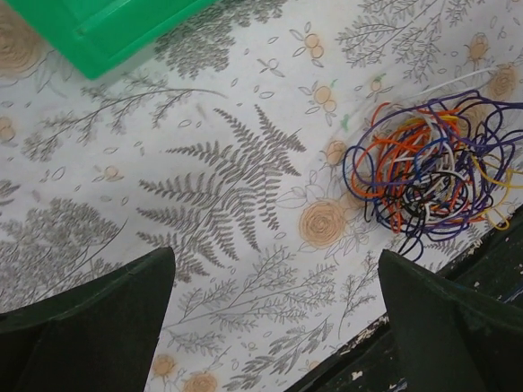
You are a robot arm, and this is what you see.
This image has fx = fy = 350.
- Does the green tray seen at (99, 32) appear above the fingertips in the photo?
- yes
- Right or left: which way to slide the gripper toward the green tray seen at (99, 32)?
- left
